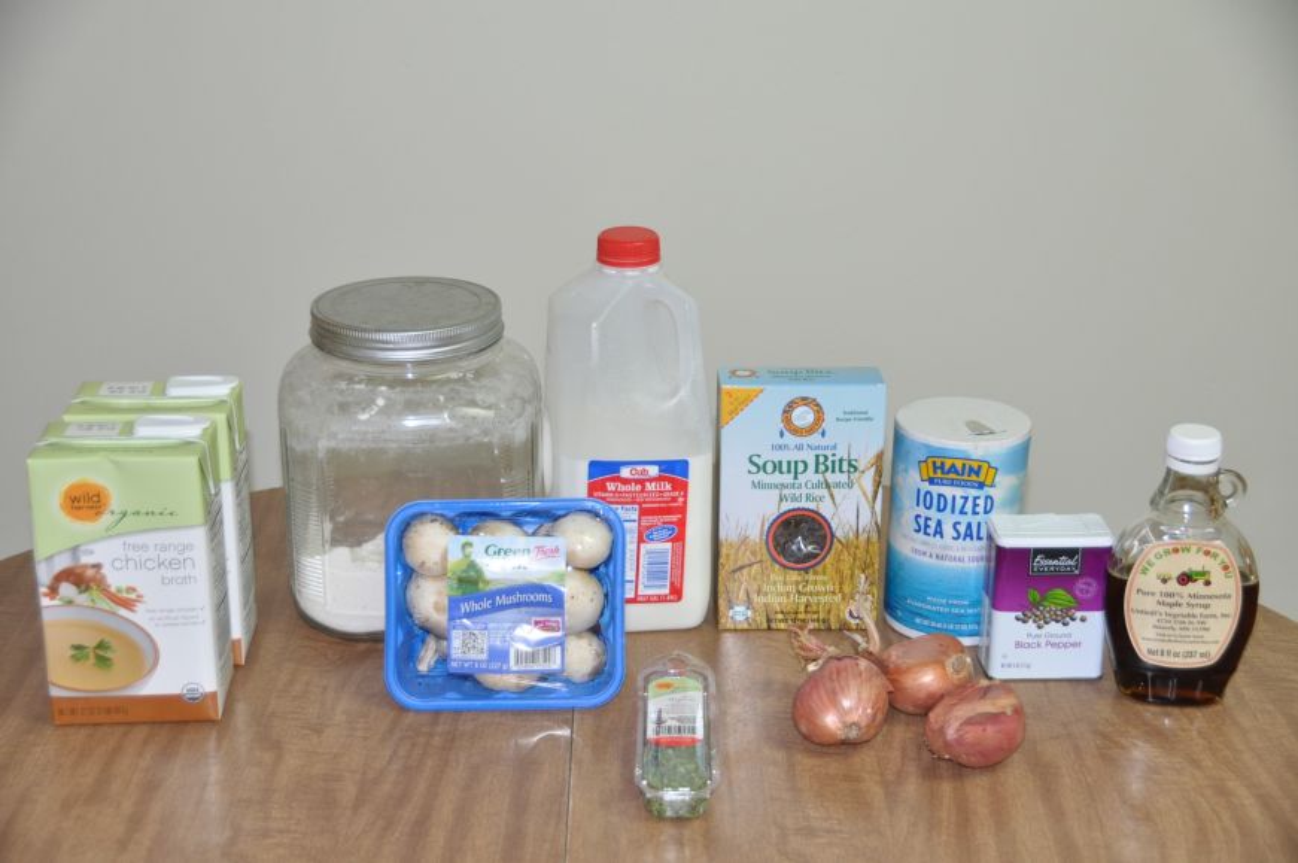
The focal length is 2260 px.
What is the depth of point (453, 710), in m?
1.32
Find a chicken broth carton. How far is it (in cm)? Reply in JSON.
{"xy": [131, 571], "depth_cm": 126.8}
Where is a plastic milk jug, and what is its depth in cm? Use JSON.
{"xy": [635, 421], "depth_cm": 137.8}
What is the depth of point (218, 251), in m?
1.71
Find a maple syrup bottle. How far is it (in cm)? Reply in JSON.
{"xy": [1183, 582], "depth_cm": 129.7}
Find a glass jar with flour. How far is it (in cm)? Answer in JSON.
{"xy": [395, 428], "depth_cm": 137.7}
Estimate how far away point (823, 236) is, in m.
1.71
